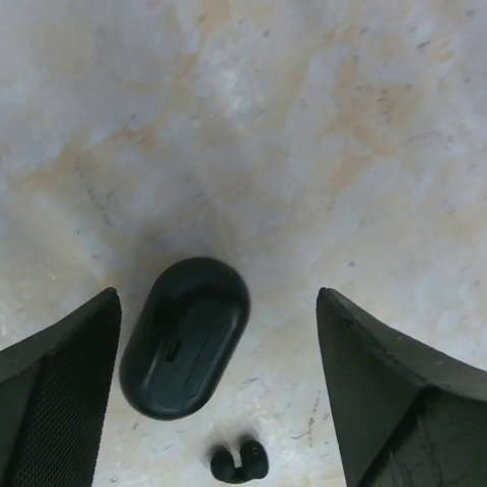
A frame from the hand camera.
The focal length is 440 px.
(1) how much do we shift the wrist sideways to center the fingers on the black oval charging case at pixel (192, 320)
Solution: I'd say 0.010m to the left.
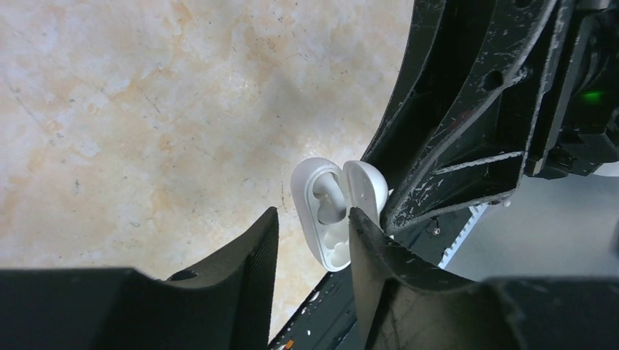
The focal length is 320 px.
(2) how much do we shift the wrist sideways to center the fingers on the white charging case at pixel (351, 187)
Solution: I'd say 0.018m to the right.
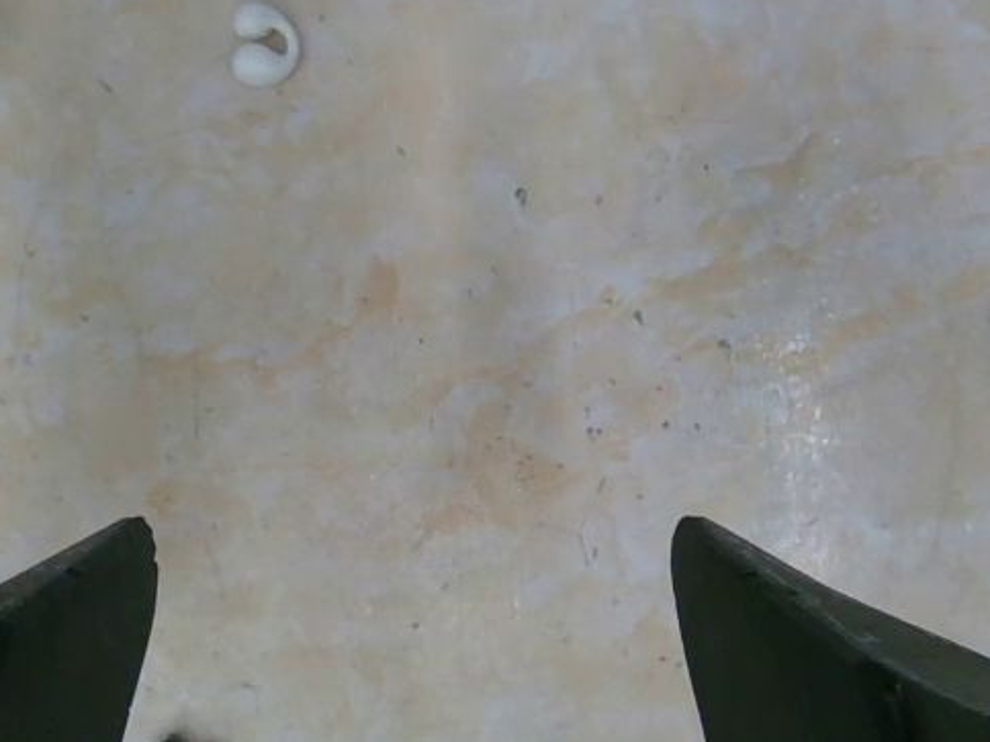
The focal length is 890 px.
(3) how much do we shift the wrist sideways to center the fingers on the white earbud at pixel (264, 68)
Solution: I'd say 0.054m to the left.
